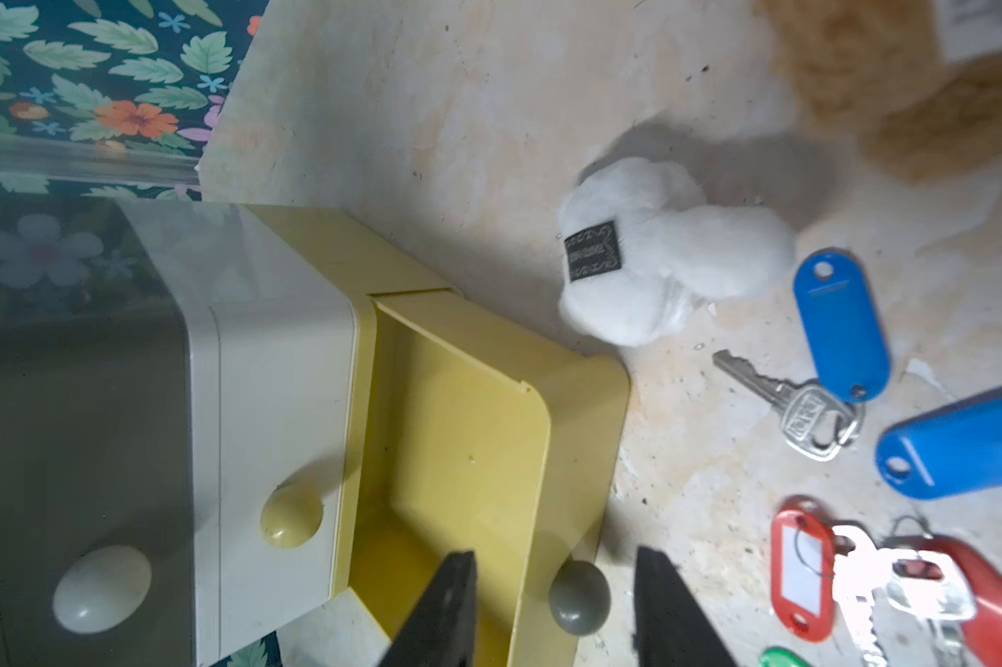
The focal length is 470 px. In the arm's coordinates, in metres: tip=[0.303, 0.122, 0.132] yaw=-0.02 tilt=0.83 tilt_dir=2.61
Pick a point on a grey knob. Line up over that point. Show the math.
Grey knob: pixel (578, 596)
Where the gripper would land: (767, 426)
Gap right in the image: about -0.064 m
Gap up in the image: about -0.080 m
Image right, in the arm's axes = (cos(yaw), sin(yaw)) = (cos(-0.02), sin(-0.02)) = (1.000, -0.020)
Image up, in the arm's axes = (-sin(yaw), cos(yaw)) = (0.020, 1.000)
Move = gap right * image right + gap up * image up = -0.064 * (1.000, -0.020) + (-0.080) * (0.020, 1.000) = (-0.066, -0.079) m
Goal = tip + move = (0.303, 0.122) + (-0.066, -0.079) = (0.237, 0.043) m
Distance to move = sqrt((-0.066)^2 + (-0.079)^2) = 0.103 m
Lined up before the move (within 0.02 m)? 0.103 >= 0.02, so no
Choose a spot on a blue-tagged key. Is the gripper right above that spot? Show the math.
Blue-tagged key: pixel (991, 440)
Where the gripper would land: (767, 426)
Gap right in the image: about 0.064 m
Gap up in the image: about 0.010 m, after correcting for the viewing angle (in raw pixels, the point is below the landing spot)
Image right, in the arm's axes = (cos(yaw), sin(yaw)) = (cos(-0.02), sin(-0.02)) = (1.000, -0.020)
Image up, in the arm's axes = (-sin(yaw), cos(yaw)) = (0.020, 1.000)
Move = gap right * image right + gap up * image up = 0.064 * (1.000, -0.020) + 0.010 * (0.020, 1.000) = (0.064, 0.009) m
Goal = tip + move = (0.303, 0.122) + (0.064, 0.009) = (0.367, 0.131) m
Distance to move = sqrt(0.064^2 + 0.009^2) = 0.065 m
Lined up (within 0.02 m)? 0.065 >= 0.02, so no
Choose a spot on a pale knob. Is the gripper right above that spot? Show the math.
Pale knob: pixel (104, 585)
Where the gripper would land: (767, 426)
Gap right in the image: about -0.184 m
Gap up in the image: about -0.061 m
Image right, in the arm's axes = (cos(yaw), sin(yaw)) = (cos(-0.02), sin(-0.02)) = (1.000, -0.020)
Image up, in the arm's axes = (-sin(yaw), cos(yaw)) = (0.020, 1.000)
Move = gap right * image right + gap up * image up = -0.184 * (1.000, -0.020) + (-0.061) * (0.020, 1.000) = (-0.185, -0.057) m
Goal = tip + move = (0.303, 0.122) + (-0.185, -0.057) = (0.118, 0.065) m
Distance to move = sqrt((-0.185)^2 + (-0.057)^2) = 0.194 m
Lined up (within 0.02 m)? 0.194 >= 0.02, so no
